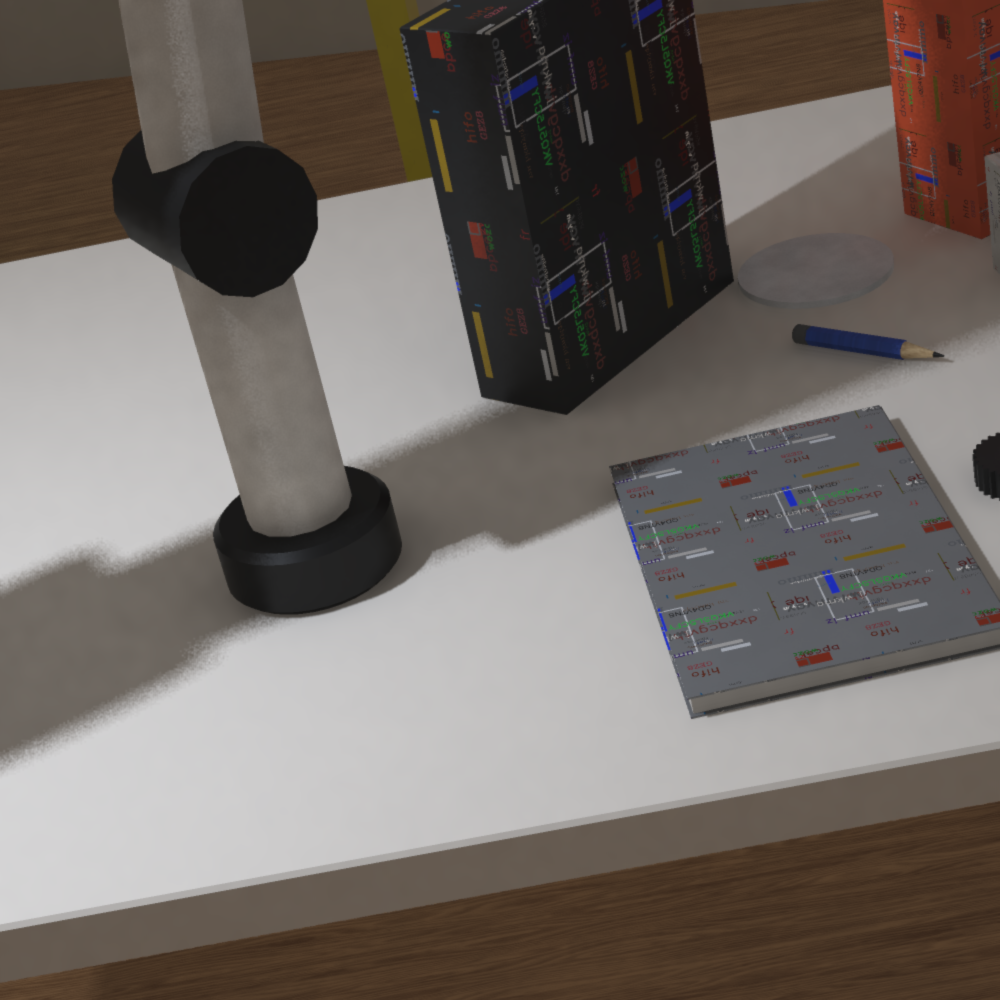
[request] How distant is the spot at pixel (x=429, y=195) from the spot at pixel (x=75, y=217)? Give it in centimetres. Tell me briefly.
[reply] About 225.4 cm apart.
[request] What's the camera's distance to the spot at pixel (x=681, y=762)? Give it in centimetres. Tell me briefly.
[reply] Estimated at 83.9 cm.
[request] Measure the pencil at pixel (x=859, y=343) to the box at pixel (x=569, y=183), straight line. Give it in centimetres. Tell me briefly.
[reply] approx 17.6 cm
